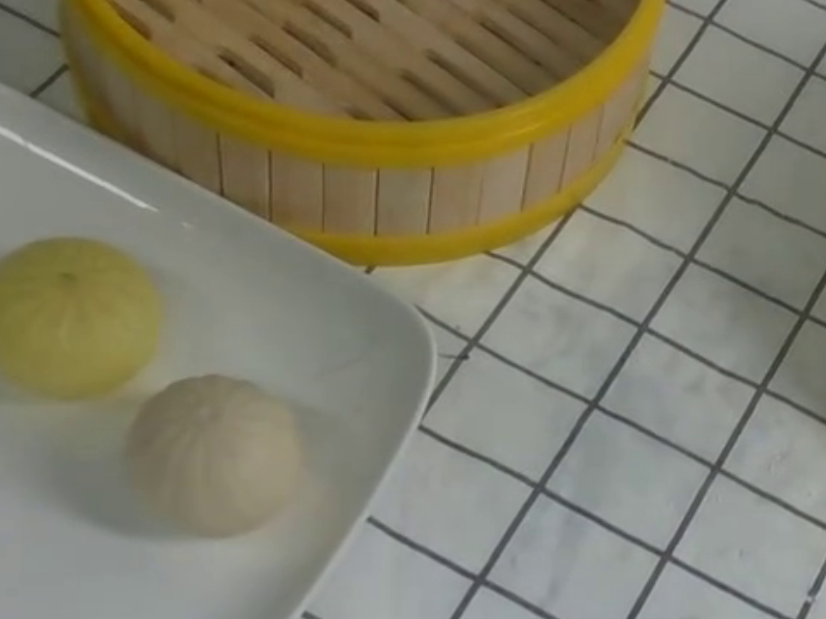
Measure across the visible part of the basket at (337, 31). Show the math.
True span ~ 20.6 cm
Opposite edges: (62, 31), (654, 31)
Span in the image = 654 - 62 = 592 px
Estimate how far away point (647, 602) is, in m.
0.506
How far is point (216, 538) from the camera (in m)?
0.490
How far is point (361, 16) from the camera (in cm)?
59.9
